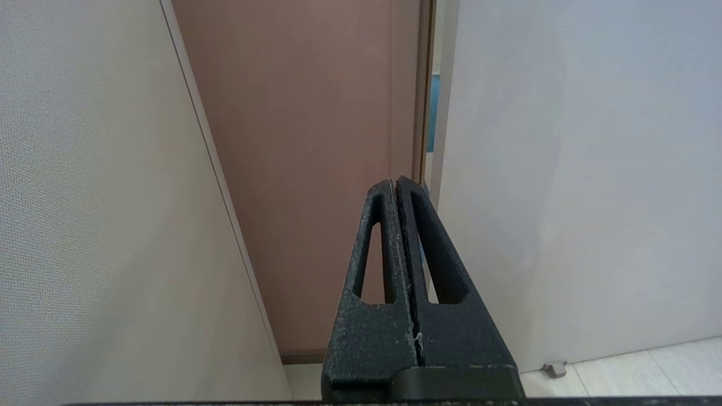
foreground pick, the surface at [612, 380] vs the door at [563, 169]:
the door at [563, 169]
camera depth of the surface at [318, 225]:
64.2 cm
greater camera distance (the surface at [210, 76], the surface at [121, 262]):
the surface at [210, 76]
the surface at [255, 109] depth estimate:
51.1 cm
